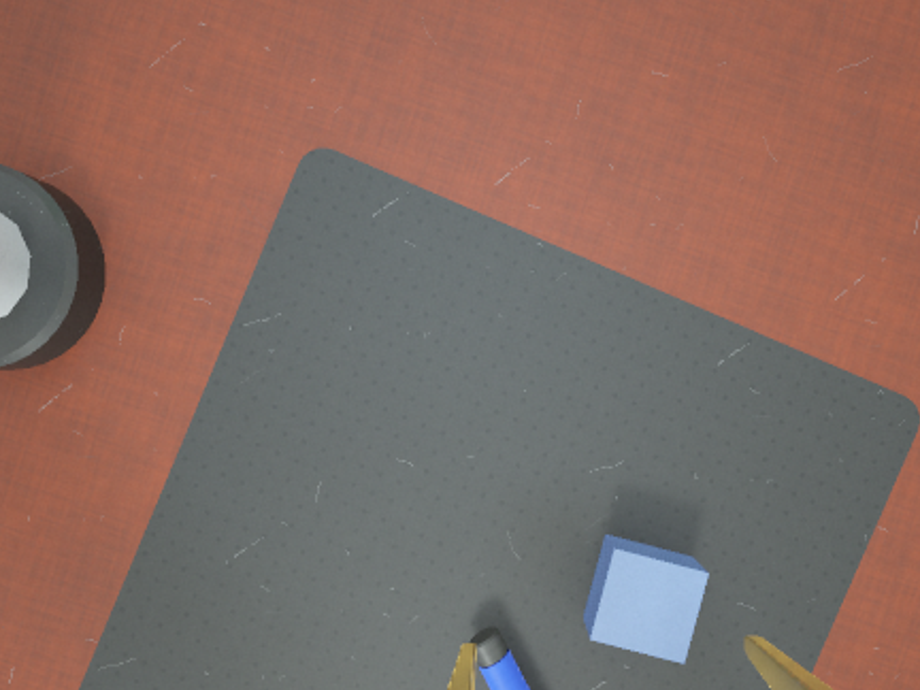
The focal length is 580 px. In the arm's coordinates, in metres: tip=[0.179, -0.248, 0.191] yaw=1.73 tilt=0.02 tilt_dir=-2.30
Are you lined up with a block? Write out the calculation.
Block: pixel (644, 599)
Going straight down, the gripper lands at: (556, 504)
Error right in the image ≈ 0.036 m
Error up in the image ≈ -0.036 m
Image right, in the arm's axes = (cos(yaw), sin(yaw)) = (cos(1.73), sin(1.73)) = (-0.159, 0.987)
Image up, in the arm's axes = (-sin(yaw), cos(yaw)) = (-0.987, -0.159)
Move = error right * image right + error up * image up = 0.036 * (-0.159, 0.987) + (-0.036) * (-0.987, -0.159) = (0.030, 0.041) m
Target = tip + move = (0.179, -0.248) + (0.030, 0.041) = (0.209, -0.207) m
Distance to move = sqrt(0.030^2 + 0.041^2) = 0.051 m
Lined up (within 0.02 m)? 0.051 >= 0.02, so no
